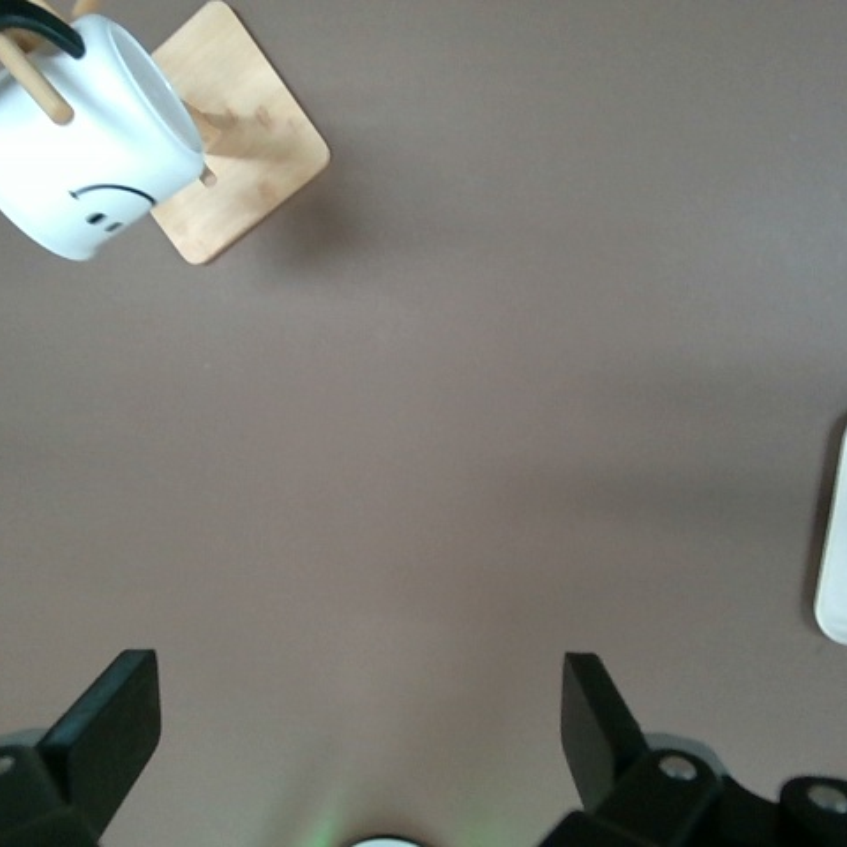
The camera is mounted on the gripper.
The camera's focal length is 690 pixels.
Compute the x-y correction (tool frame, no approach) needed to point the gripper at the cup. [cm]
14.1 cm left, then 17.5 cm up
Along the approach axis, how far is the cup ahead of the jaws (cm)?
15.1 cm
